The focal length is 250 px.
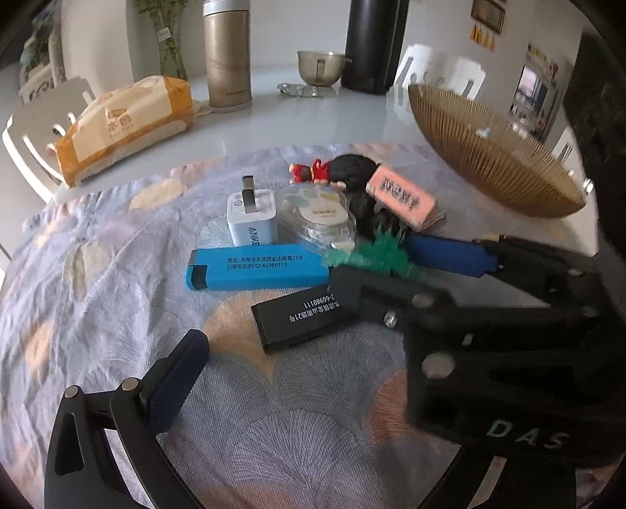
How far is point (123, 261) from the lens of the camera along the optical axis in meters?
0.131

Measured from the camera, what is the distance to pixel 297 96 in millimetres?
378

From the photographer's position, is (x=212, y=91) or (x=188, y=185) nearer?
(x=188, y=185)

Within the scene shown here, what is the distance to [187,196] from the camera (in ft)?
0.575

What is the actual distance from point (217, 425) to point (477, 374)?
0.104m

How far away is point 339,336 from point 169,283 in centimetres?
10.2

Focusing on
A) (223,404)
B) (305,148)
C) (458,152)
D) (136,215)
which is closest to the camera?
(223,404)

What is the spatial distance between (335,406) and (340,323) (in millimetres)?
41

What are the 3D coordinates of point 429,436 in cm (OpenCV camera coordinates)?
(5.7, 8.8, 8.5)

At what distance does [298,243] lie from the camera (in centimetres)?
13.8

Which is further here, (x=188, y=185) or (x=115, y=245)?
(x=188, y=185)

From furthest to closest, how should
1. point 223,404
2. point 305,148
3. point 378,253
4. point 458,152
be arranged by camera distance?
point 305,148
point 458,152
point 378,253
point 223,404

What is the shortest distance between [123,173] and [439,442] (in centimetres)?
35.1

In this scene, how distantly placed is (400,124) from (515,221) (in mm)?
225

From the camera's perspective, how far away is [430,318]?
2.43 inches

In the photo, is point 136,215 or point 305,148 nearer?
point 136,215

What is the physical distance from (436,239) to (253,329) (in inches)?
4.38

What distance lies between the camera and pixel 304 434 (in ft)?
0.284

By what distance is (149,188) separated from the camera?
0.594 ft

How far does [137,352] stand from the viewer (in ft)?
0.323

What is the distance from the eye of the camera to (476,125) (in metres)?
0.289

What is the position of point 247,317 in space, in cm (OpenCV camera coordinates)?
(-3.4, 3.3, 12.1)

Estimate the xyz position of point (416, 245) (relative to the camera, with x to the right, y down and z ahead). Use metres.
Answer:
(0.061, -0.005, 0.136)
